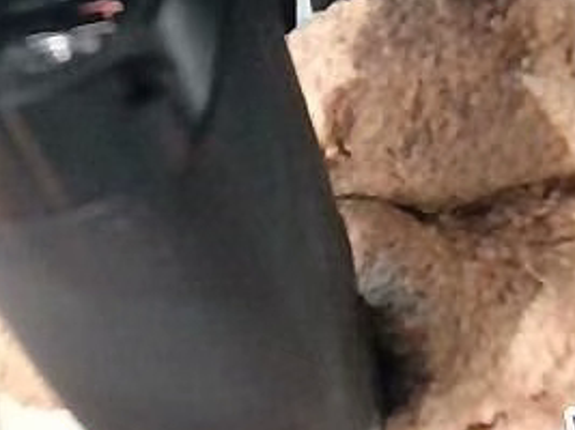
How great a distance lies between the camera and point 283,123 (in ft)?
0.21

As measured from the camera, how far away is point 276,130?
6.3cm

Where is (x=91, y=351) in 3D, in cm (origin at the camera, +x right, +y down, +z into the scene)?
(-1.8, 1.3, 6.9)

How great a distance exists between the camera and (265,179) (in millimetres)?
63

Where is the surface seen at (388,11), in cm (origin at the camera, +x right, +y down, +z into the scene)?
(1.3, -2.5, 7.8)

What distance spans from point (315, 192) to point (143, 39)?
26 millimetres

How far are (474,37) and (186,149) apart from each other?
3.7cm

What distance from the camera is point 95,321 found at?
2.58 inches

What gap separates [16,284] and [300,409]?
0.03 m

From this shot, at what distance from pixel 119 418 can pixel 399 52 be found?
0.169 feet

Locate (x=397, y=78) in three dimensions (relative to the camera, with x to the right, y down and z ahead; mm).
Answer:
(13, -17, 77)

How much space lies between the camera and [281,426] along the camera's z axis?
7.8cm

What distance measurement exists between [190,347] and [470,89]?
42 mm

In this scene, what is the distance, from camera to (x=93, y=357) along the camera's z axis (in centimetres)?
6.9

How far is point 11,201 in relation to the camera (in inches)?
2.22

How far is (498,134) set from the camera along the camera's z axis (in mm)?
73

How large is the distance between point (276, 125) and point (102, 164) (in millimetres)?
17

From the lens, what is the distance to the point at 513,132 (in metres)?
0.07
